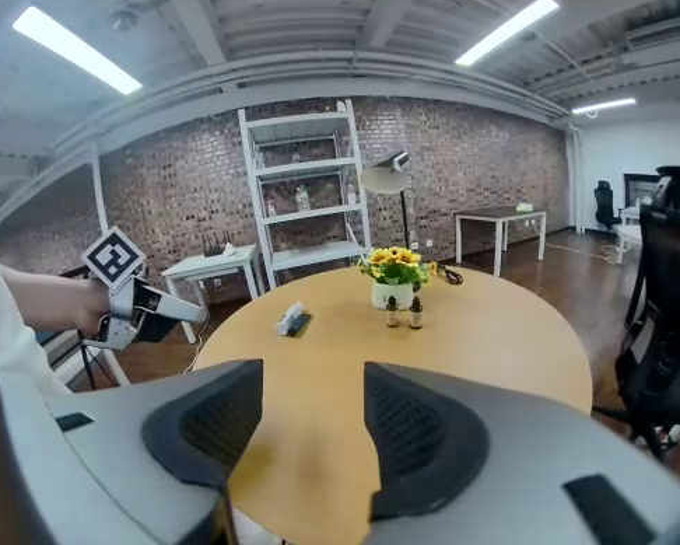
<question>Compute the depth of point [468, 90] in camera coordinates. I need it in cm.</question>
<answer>The camera is 234.9 cm from point [468, 90].</answer>
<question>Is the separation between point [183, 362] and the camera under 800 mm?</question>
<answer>No</answer>
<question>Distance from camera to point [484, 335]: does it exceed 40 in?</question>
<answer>No</answer>
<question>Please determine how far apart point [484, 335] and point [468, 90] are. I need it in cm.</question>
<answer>My estimate is 383.7 cm.</answer>
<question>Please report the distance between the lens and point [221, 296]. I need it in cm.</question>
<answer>Roughly 244.9 cm.</answer>
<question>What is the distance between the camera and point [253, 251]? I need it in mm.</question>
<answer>The camera is 2052 mm from point [253, 251].</answer>
